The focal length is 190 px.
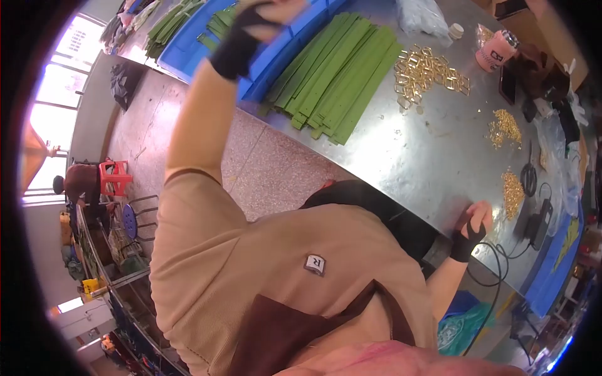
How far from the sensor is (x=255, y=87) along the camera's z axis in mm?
354

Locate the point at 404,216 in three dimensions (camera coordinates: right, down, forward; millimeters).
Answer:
(255, 88, 527)

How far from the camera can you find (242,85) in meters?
0.340

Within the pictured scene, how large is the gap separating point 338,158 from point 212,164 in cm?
25.4

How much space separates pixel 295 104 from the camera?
37.5 centimetres

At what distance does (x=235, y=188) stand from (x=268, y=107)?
100.2cm

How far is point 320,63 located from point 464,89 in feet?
1.290

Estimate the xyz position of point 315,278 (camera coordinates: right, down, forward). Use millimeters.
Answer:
(-3, 98, 187)

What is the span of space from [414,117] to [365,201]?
27.6 cm

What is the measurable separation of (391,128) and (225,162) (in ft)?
4.074

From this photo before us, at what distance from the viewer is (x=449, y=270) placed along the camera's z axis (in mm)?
323

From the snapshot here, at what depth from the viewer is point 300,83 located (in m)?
0.370

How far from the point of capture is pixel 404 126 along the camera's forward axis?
390 mm

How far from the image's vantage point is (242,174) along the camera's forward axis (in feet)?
4.131

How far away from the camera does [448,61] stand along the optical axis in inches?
14.17

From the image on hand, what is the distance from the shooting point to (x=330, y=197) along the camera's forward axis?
21.23 inches

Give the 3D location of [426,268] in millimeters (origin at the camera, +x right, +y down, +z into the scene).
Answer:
(644, 490, 937)

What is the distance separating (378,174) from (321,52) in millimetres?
314
